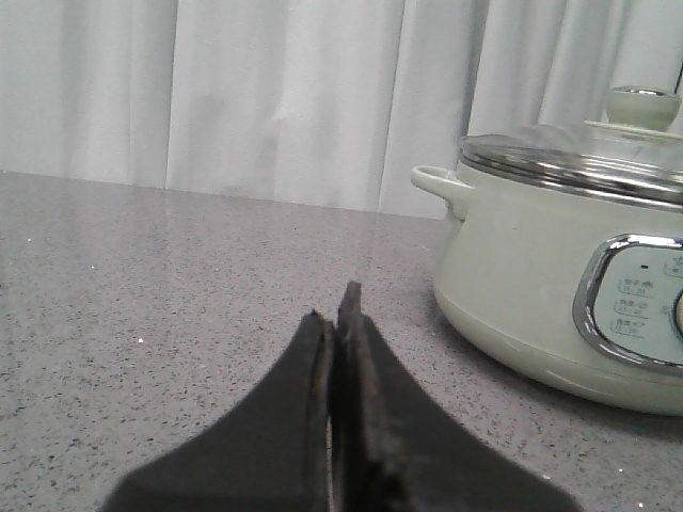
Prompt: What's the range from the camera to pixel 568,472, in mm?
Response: about 268 millimetres

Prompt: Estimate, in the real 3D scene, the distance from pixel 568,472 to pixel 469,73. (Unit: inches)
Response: about 23.3 inches

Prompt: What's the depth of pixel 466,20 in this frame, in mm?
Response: about 721 millimetres

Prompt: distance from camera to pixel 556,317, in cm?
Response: about 30.8 centimetres

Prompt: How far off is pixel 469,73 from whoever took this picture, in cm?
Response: about 74.3 centimetres

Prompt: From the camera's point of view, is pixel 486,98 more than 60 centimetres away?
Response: yes

